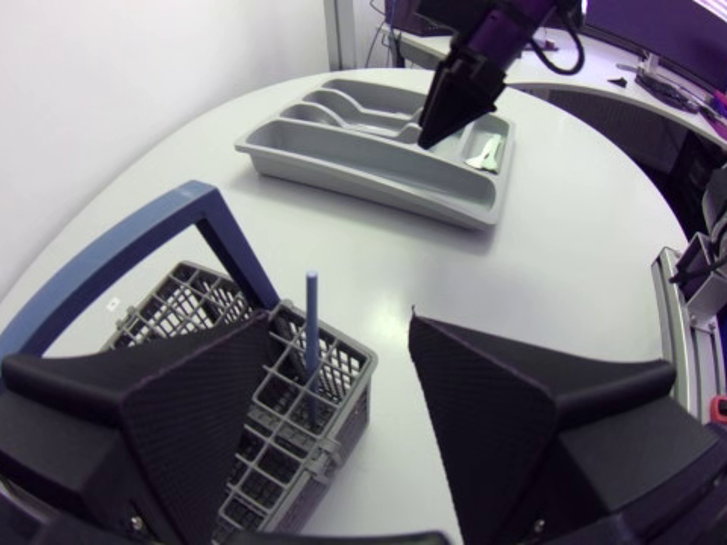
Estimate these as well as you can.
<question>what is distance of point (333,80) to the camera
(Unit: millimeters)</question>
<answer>Approximately 571 mm.</answer>
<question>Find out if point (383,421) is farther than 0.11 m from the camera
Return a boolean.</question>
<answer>true</answer>
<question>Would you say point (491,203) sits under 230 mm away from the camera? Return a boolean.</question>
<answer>false</answer>
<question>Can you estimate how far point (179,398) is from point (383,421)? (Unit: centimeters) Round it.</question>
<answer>23 cm or so.</answer>
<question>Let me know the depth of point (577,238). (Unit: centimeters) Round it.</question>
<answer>37 cm, roughly.</answer>
